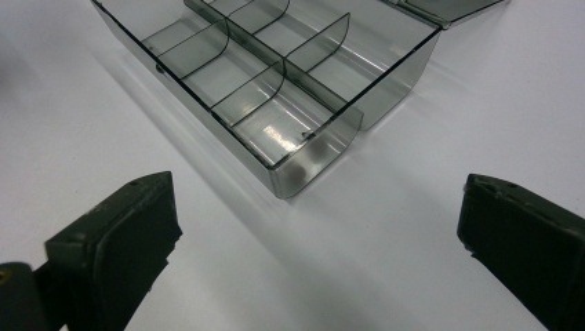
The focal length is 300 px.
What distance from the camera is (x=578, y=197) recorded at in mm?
154

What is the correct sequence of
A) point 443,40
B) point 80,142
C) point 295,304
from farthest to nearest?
point 443,40 > point 80,142 > point 295,304

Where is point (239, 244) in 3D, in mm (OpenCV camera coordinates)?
(-27, 41, 152)

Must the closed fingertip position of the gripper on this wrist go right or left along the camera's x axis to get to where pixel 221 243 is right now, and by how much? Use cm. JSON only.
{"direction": "left", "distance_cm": 4.5}

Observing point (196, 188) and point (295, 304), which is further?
point (196, 188)

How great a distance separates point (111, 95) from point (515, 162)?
258 millimetres

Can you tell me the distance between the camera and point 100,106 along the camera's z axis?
204 millimetres

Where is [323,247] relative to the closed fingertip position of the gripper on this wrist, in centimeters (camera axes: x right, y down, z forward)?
(0.7, 3.5, 3.7)

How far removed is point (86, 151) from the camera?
0.186m

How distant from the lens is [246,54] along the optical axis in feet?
0.707

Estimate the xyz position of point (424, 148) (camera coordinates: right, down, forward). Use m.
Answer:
(0.076, -0.010, 0.173)

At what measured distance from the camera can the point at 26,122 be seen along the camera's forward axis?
0.658 ft

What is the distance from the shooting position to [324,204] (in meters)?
0.160

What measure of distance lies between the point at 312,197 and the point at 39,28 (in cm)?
27.5

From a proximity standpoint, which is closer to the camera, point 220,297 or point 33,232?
point 220,297

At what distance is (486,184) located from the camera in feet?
0.265

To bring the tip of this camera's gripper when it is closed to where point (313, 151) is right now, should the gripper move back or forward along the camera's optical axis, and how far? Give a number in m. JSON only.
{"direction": "forward", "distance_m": 0.025}

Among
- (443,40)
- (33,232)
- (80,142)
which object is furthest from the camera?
(443,40)

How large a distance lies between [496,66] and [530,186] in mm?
89

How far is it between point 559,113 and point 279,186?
17.7 cm

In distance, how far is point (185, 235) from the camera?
0.156m

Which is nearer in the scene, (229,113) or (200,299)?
(200,299)

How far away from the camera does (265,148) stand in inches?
6.96

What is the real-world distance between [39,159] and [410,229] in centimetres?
22.3

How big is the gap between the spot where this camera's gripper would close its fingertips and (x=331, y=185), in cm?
5.4

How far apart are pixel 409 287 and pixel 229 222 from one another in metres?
0.093

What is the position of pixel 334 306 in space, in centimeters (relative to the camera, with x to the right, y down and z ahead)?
(1.9, 6.5, 13.6)
